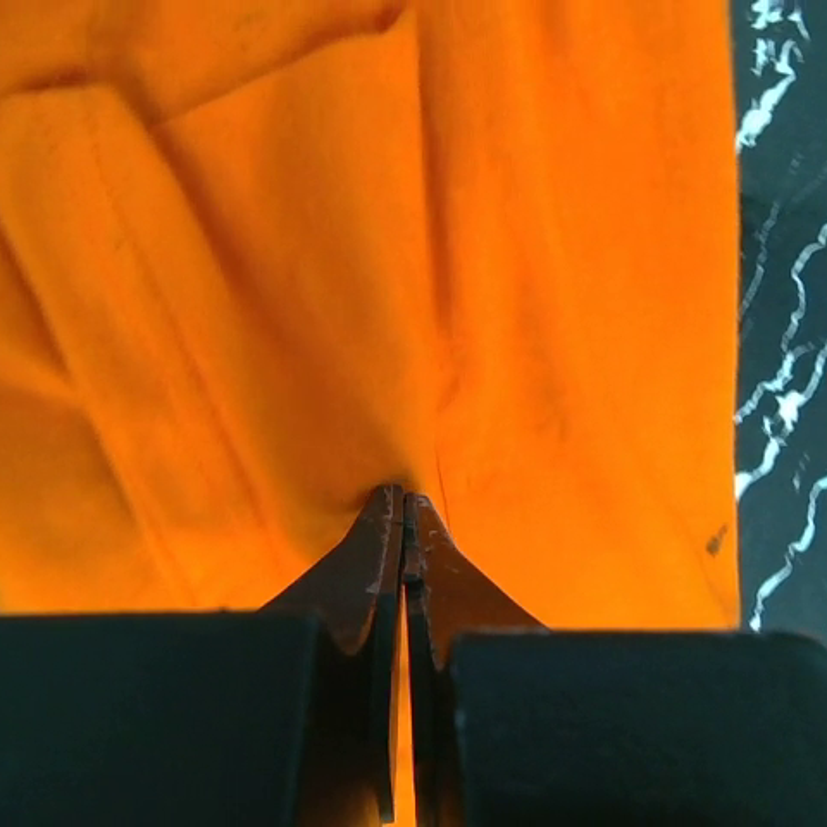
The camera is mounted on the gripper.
### Left or right of the claw is the fabric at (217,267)?
left

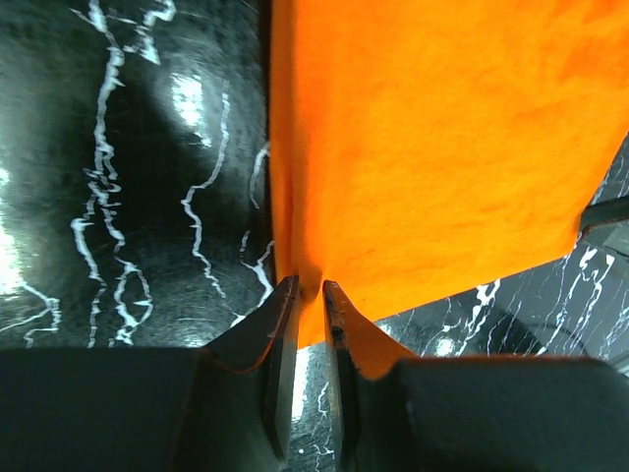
### Left or right of the claw is the fabric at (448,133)?
right

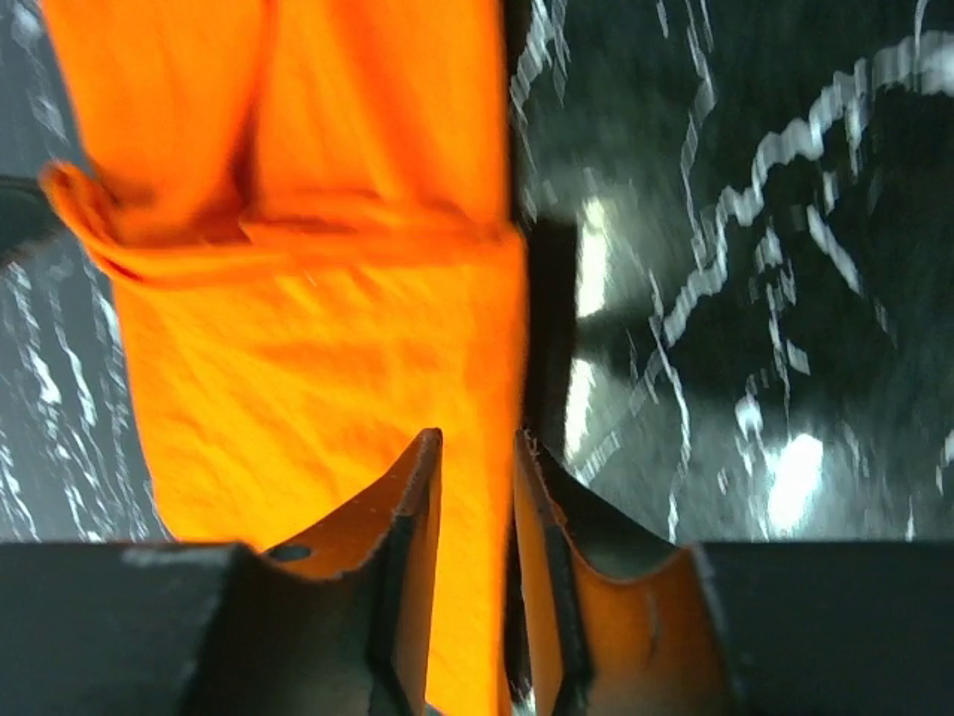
### Left or right of the claw is the orange shirt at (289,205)?
left

